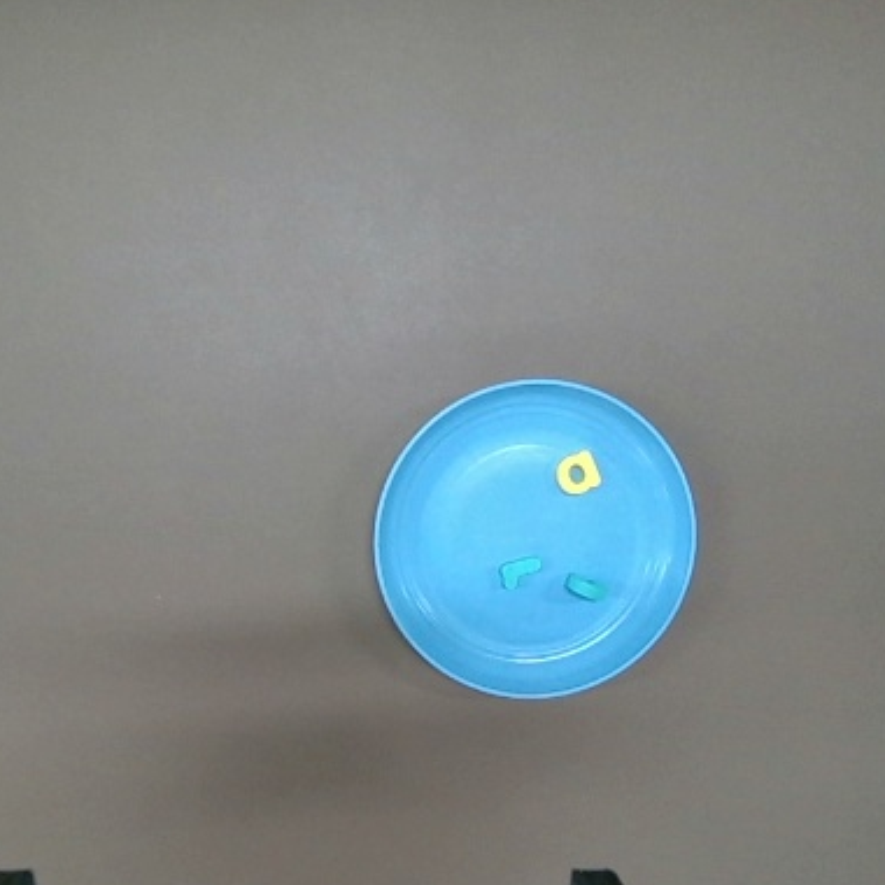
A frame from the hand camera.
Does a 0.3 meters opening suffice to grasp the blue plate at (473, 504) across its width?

yep

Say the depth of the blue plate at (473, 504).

Depth: 56 centimeters.

